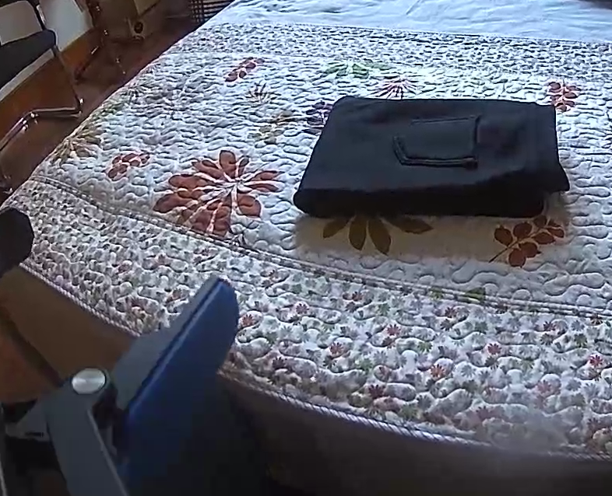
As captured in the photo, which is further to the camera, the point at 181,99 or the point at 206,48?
the point at 206,48

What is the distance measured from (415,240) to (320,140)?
203 mm

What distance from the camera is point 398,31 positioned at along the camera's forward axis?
94.4 cm

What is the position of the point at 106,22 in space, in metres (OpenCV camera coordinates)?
(-1.161, -1.125, 2.241)

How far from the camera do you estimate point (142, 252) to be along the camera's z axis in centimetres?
61.3

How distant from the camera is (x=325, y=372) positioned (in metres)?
0.456

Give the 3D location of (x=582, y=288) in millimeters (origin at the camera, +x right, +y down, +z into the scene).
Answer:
(281, 53, 437)

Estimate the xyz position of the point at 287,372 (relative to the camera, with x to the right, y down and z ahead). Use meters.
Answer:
(-0.022, 0.123, 0.467)

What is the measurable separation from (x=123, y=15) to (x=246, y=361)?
2.471 m

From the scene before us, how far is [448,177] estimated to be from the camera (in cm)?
52.9

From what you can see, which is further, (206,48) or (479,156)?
(206,48)

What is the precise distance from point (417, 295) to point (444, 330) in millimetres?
52

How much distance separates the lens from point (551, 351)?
40.5cm

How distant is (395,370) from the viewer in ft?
1.444

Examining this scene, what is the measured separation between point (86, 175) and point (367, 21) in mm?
720

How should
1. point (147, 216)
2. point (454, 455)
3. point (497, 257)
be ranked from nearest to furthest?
point (454, 455) → point (497, 257) → point (147, 216)

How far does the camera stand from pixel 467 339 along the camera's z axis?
1.450 feet

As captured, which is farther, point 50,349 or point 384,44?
point 384,44

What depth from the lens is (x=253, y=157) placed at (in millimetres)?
696

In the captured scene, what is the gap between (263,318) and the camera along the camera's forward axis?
0.510 meters

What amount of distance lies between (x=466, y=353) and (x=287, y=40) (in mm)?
812

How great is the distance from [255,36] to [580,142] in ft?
2.490

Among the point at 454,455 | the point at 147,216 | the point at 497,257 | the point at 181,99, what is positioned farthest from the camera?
the point at 181,99
